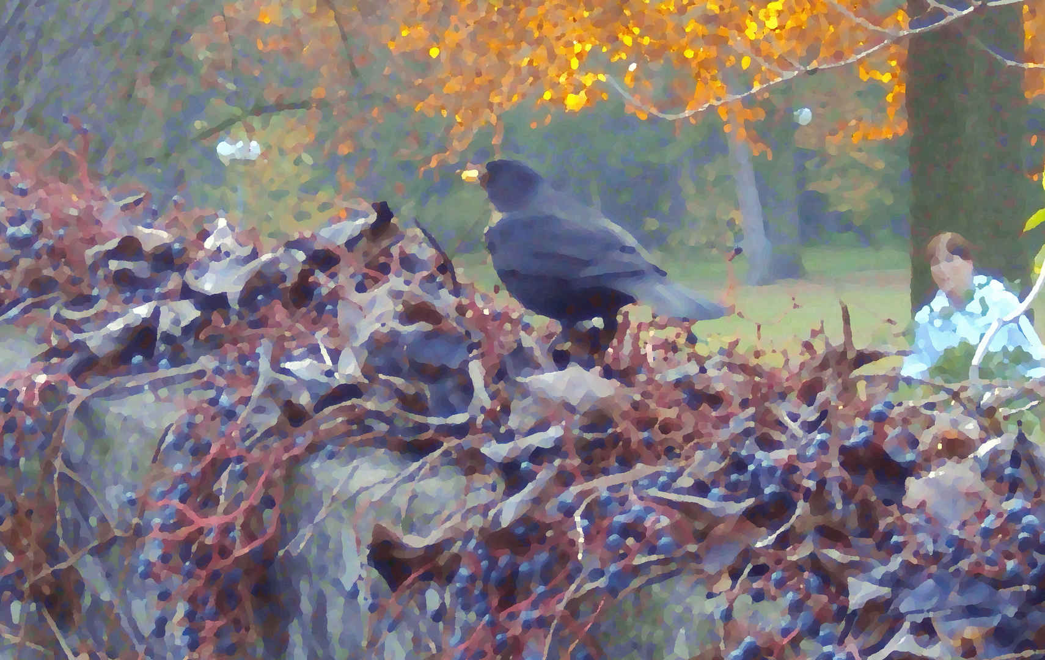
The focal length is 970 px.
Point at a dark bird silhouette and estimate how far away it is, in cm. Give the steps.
Location: (574, 257)
Edges: (480, 182), (716, 318)
Apparent span = sqrt((716 - 480)**2 + (318 - 182)**2) = 272 px
Actual span ~ 22.5 cm
Distance from the camera = focal length * actual span / apparent span = 970 * 22.5 / 272 = 80.2 cm
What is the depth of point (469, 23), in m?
0.866
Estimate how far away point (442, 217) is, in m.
0.859
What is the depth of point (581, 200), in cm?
82.7
